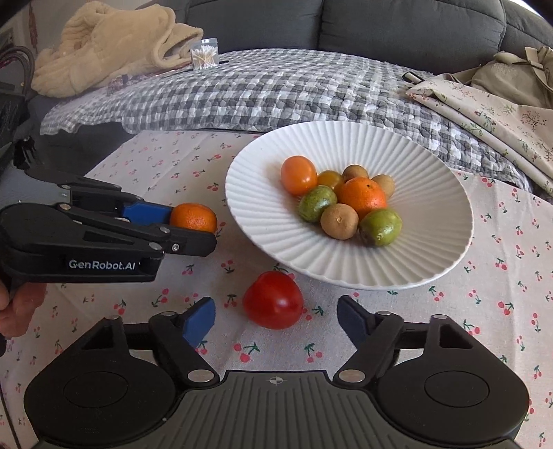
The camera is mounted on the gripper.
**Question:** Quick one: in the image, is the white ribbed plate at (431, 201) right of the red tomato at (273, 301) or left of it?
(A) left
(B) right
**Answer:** B

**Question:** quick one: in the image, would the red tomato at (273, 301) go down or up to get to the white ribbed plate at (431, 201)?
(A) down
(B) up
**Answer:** B

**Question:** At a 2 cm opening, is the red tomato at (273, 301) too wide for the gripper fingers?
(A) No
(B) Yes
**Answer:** B

